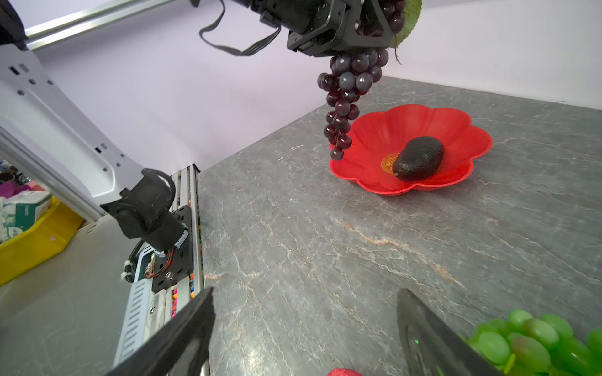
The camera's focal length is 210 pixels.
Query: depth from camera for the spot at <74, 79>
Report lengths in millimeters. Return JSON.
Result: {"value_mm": 501}
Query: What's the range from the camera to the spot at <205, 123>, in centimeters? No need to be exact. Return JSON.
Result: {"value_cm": 66}
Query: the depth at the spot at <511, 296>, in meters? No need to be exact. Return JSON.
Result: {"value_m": 0.22}
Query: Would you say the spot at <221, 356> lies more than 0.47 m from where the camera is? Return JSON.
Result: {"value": false}
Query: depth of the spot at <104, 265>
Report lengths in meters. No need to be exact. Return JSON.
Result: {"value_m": 0.46}
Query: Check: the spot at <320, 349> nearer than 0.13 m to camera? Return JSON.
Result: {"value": false}
